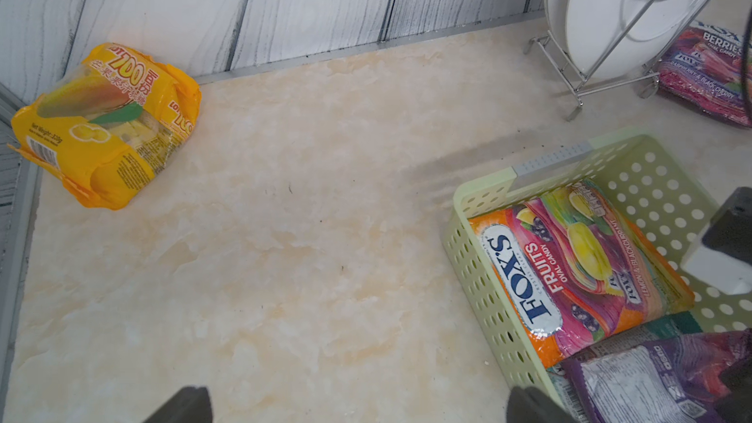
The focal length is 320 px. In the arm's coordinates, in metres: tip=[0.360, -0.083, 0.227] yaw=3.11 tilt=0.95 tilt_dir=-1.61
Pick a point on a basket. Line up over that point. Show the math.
Basket: at (646, 183)
Spot straight below the gripper: (347, 394)
Gap right in the picture ~ 0.285 m
Gap up in the picture ~ 0.167 m
Picture right, in the arm's axes = (cos(yaw), sin(yaw)) = (cos(3.11), sin(3.11)) = (-1.000, 0.032)
Picture up, in the arm's axes = (-sin(yaw), cos(yaw)) = (-0.032, -1.000)
Move = gap right * picture right + gap up * picture up = 0.285 * (-1.000, 0.032) + 0.167 * (-0.032, -1.000) = (-0.290, -0.158) m
New position = tip + move = (0.360, -0.083) + (-0.290, -0.158) = (0.070, -0.241) m
Distance to move = sqrt((-0.290)**2 + (-0.158)**2) = 0.330 m
Already lined up (within 0.02 m)? 0.330 >= 0.02, so no
